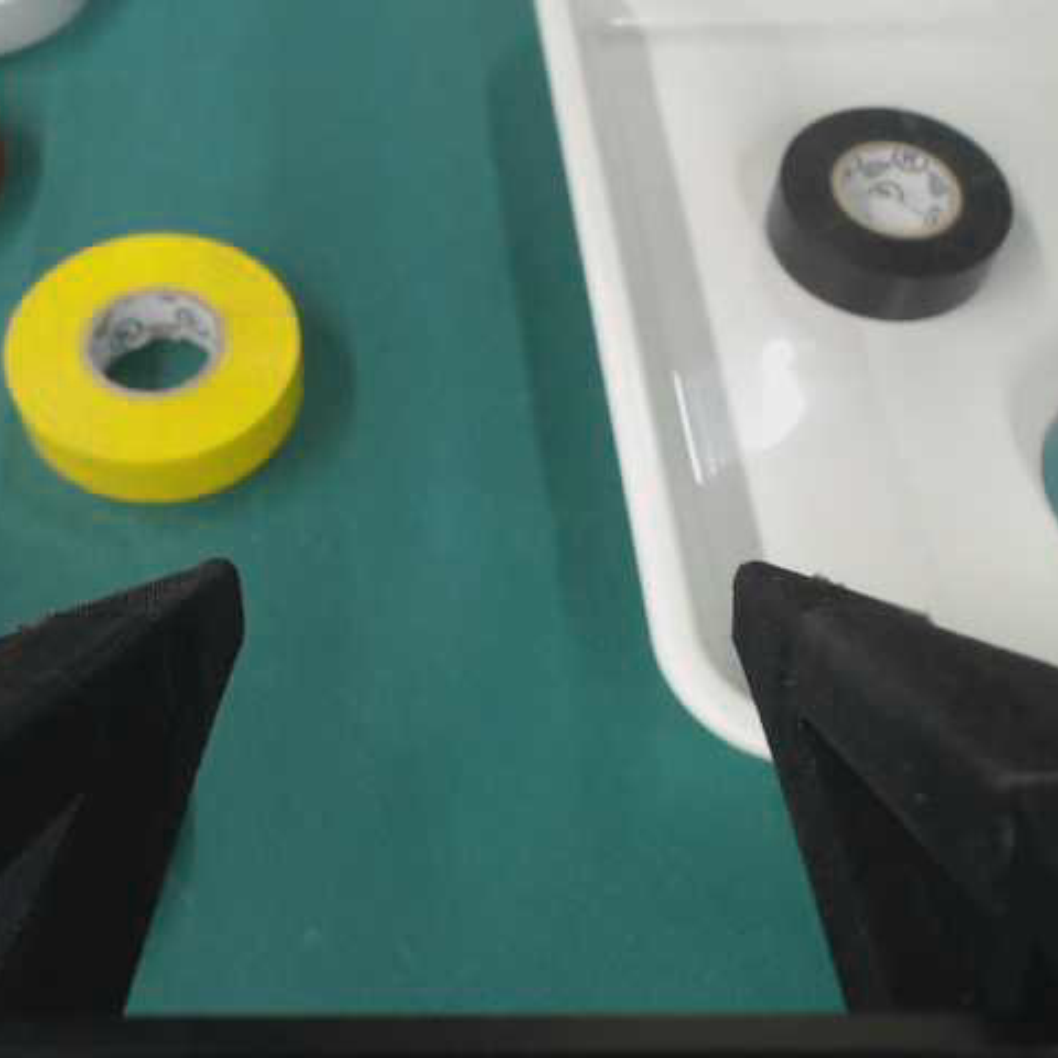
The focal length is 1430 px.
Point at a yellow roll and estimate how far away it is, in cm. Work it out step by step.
Pixel: (153, 419)
Endpoints: (5, 369), (303, 369)
Span in the image = 303 − 5 = 298 px
Real span ≈ 7.3 cm
Depth = focal length × real span ÷ span in the image = 1430 × 7.3 ÷ 298 = 35.0 cm
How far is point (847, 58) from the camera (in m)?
0.462
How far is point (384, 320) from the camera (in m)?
0.395
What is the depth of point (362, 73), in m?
0.443
